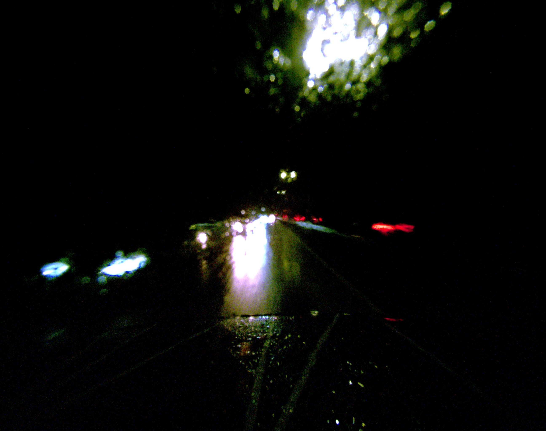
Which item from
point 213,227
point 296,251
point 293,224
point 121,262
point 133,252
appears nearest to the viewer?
point 121,262

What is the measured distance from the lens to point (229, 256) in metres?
8.24

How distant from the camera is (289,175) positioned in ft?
132

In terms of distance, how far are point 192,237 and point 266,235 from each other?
9692 mm

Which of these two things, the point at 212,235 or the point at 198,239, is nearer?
the point at 198,239

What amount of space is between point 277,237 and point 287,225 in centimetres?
1503

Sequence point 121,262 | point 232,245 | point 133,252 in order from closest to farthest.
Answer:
point 121,262, point 133,252, point 232,245

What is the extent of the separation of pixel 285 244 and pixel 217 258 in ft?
14.0

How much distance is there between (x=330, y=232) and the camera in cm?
1026

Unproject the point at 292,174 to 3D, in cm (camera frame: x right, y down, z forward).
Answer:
(394, -900, 3999)

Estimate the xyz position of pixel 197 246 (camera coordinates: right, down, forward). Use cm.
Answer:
(-277, 103, 689)

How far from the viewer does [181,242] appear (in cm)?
587

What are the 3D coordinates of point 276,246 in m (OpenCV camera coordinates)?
(0.13, 1.58, 10.49)

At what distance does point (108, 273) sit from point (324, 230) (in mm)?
10271

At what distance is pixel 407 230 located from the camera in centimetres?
910

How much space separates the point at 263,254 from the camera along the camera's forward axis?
27.2 ft

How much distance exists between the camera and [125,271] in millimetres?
3783

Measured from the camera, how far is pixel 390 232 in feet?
31.3

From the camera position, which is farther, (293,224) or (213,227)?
(213,227)

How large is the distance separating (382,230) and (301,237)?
17.0 ft

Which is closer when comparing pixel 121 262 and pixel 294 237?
pixel 121 262

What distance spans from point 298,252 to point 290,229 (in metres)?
12.6

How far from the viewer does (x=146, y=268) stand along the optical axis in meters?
4.11
